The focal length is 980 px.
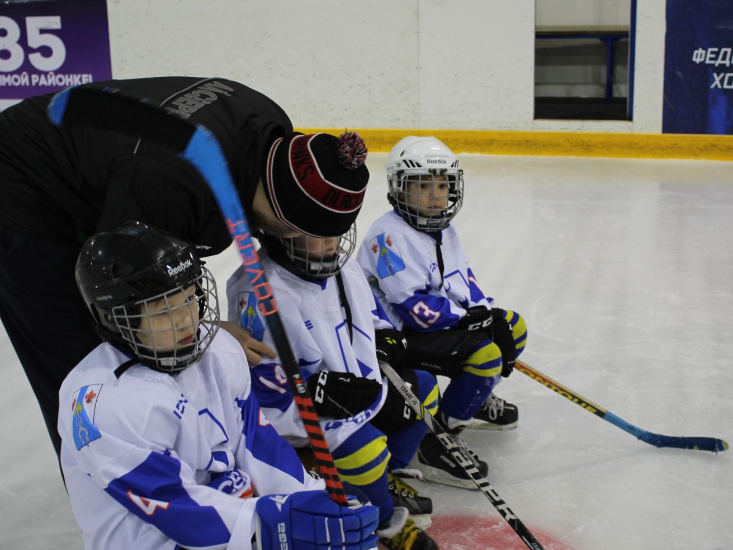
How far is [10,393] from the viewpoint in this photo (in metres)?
3.12

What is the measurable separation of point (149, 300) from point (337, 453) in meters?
0.68

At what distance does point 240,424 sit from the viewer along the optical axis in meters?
1.70

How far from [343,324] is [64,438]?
0.71 m

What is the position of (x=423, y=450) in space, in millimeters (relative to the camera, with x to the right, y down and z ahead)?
(153, 469, 2622)

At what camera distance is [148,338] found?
1.53 metres

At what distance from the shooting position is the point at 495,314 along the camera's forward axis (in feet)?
8.63

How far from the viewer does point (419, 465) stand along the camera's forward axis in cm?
260

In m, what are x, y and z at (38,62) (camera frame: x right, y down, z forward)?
(-2.57, -1.66, 7.77)

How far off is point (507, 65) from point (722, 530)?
5110 millimetres

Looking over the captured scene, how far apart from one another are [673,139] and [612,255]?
2.57 m

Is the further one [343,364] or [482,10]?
[482,10]

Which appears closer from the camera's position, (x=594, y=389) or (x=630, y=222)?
(x=594, y=389)

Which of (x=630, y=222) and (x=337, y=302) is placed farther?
(x=630, y=222)

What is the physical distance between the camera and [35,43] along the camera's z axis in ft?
25.5

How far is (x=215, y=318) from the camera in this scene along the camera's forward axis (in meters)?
1.80

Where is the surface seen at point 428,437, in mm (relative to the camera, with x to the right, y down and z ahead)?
(169, 442, 2666)

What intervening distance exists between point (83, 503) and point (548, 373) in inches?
75.7

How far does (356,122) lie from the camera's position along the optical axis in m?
7.30

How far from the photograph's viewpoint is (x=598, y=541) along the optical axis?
2.22m

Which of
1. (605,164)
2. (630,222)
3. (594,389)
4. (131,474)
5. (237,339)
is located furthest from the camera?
(605,164)

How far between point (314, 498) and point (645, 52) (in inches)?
229

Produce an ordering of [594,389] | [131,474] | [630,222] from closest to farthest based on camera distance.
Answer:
[131,474] < [594,389] < [630,222]
